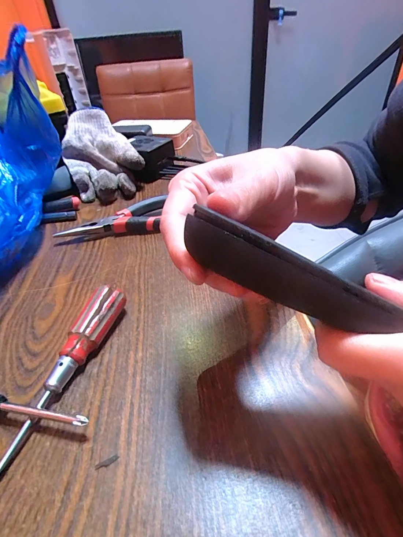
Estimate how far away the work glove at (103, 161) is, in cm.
43.5
